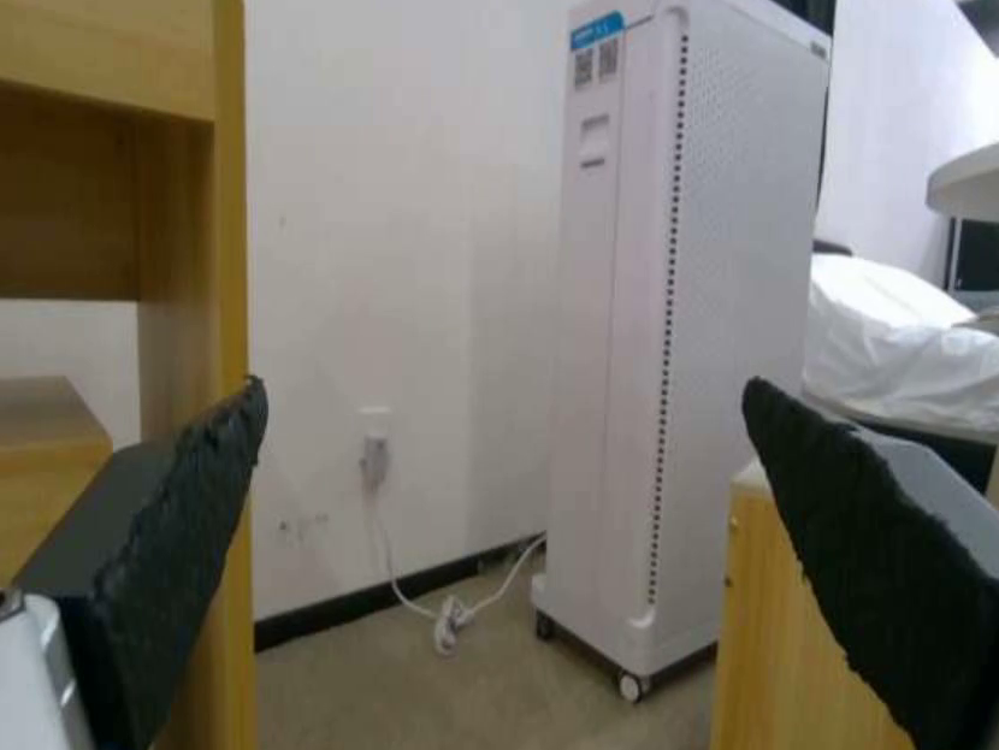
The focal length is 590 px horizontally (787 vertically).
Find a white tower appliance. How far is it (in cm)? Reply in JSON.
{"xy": [677, 319], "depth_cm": 108.4}
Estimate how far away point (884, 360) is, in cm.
195.1
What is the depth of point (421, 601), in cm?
153.9
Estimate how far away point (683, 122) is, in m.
1.032
